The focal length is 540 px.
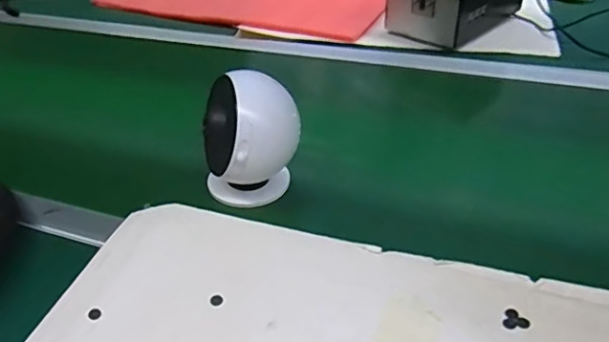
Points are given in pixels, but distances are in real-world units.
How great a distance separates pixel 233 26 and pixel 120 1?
0.272 m

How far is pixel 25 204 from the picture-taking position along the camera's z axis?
532 millimetres

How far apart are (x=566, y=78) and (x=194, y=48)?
1.786 ft

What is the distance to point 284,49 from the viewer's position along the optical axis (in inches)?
33.44

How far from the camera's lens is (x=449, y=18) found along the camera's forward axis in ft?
2.594

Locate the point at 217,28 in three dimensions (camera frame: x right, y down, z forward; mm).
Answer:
(-149, -240, 910)

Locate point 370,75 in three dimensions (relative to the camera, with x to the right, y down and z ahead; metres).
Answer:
(0.144, -0.212, 1.241)

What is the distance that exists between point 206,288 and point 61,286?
13.1 cm

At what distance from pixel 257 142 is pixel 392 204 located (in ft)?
2.895

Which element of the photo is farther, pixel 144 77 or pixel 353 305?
pixel 144 77

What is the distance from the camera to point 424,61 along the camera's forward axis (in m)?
0.792

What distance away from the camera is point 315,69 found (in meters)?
1.243

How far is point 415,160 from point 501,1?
0.489 metres

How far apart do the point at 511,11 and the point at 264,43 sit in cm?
39.4

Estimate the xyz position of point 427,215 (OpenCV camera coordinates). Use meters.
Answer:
(0.290, 0.108, 1.310)

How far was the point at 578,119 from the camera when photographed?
3.837 ft

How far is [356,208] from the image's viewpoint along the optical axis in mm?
1355

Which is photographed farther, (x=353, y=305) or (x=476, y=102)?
(x=476, y=102)

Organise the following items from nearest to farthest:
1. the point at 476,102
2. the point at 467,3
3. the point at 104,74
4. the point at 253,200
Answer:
1. the point at 253,200
2. the point at 467,3
3. the point at 104,74
4. the point at 476,102

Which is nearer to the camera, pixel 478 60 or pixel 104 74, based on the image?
pixel 478 60

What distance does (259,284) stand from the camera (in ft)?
1.468

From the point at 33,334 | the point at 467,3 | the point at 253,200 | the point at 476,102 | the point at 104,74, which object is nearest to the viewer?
the point at 33,334

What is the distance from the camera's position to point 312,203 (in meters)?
1.374
